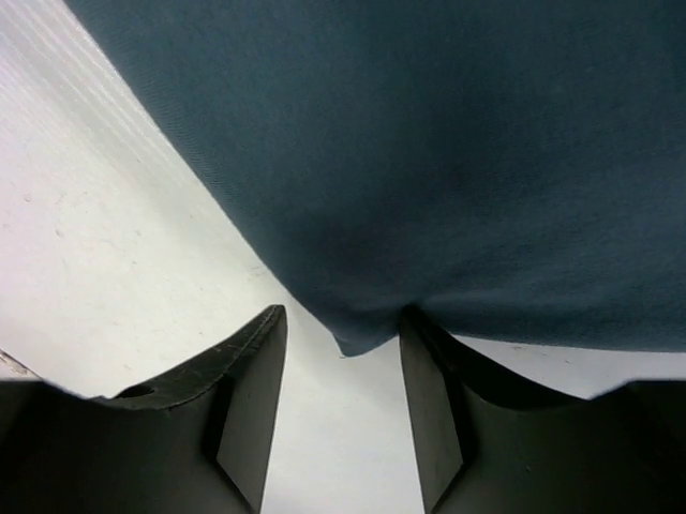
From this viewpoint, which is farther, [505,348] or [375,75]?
[505,348]

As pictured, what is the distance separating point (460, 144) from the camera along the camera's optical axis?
0.342 feet

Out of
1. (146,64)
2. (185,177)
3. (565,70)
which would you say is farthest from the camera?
(185,177)

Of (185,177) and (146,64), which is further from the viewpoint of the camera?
(185,177)

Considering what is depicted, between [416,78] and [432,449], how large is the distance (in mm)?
84

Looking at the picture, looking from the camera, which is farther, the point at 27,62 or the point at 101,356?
the point at 101,356

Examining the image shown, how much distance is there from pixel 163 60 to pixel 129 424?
0.10m

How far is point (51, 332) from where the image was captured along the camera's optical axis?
0.743 feet

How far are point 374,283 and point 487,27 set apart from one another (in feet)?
0.26

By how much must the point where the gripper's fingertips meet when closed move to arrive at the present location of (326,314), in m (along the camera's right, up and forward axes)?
(-0.005, -0.001, 0.004)

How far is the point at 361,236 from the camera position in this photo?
0.422 ft

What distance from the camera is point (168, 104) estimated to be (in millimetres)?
117

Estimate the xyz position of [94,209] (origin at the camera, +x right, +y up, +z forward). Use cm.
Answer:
(-9.0, 1.7, 15.4)

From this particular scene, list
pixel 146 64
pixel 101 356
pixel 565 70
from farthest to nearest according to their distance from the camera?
pixel 101 356 → pixel 146 64 → pixel 565 70

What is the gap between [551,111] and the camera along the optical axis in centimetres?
9.5

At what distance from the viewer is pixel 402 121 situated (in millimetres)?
104

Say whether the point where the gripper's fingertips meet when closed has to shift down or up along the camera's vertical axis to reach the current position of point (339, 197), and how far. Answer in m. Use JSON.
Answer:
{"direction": "up", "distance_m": 0.038}

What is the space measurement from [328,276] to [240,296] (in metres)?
0.04

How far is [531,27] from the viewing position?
0.09m

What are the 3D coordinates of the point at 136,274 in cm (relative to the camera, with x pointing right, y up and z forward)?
(-8.4, -0.8, 17.4)

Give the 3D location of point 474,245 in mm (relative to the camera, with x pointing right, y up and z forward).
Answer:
(38, 3, 119)

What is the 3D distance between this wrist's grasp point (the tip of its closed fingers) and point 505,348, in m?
0.06

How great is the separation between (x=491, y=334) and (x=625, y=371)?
48 mm

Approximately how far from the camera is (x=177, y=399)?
0.221 feet

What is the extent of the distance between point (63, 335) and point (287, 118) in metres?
0.19

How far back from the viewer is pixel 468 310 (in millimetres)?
139

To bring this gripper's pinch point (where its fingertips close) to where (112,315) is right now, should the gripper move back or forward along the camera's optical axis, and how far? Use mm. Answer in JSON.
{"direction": "forward", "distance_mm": 51}
